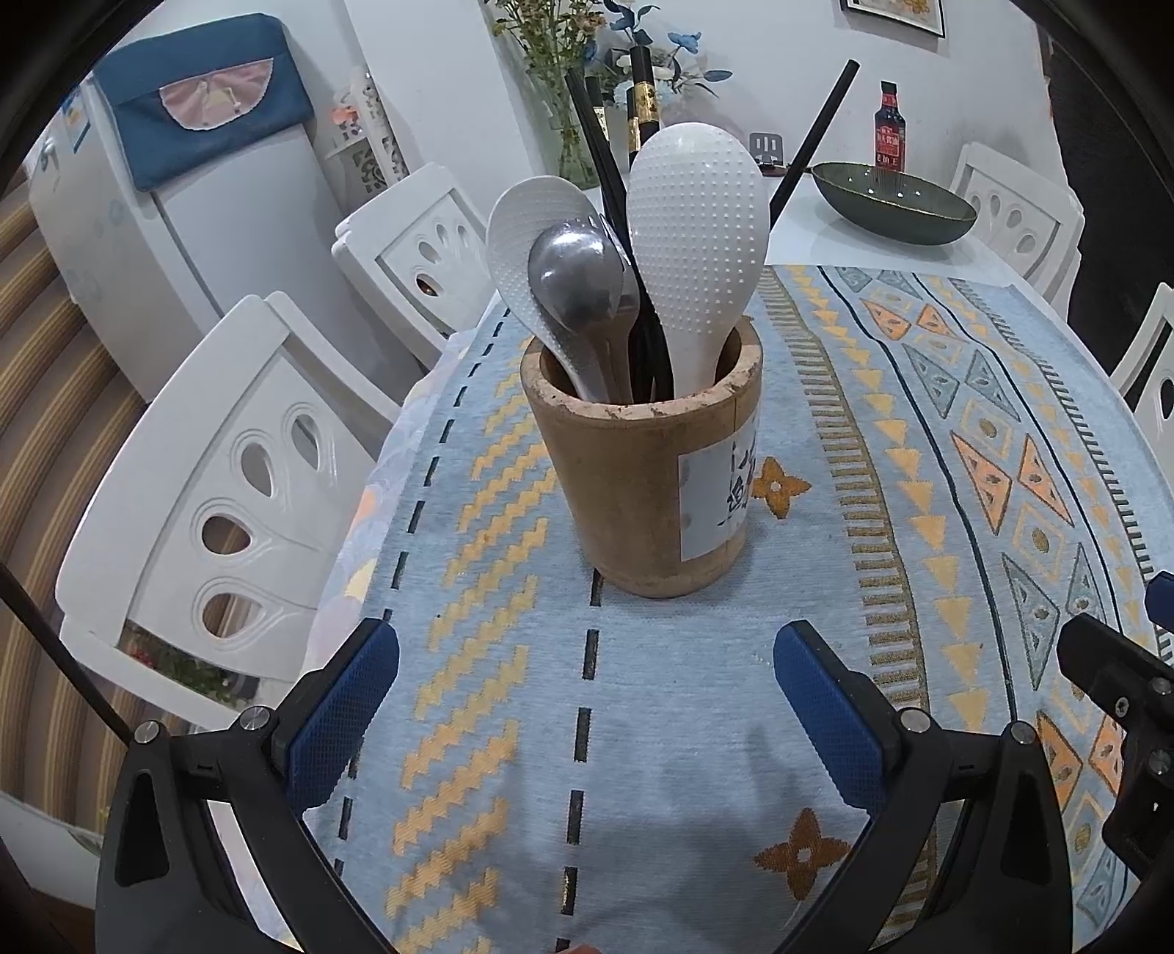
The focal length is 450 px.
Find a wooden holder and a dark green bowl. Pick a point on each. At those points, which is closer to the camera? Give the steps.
Wooden holder: pixel (642, 472), depth ≈ 14.8 cm
Dark green bowl: pixel (890, 203), depth ≈ 36.3 cm
Compare the depths: 14.8 < 36.3
Answer: wooden holder
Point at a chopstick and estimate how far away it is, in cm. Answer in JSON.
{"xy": [808, 147], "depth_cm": 9.9}
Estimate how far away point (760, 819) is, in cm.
14.5
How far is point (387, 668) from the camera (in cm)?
10.0
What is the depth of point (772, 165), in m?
0.675
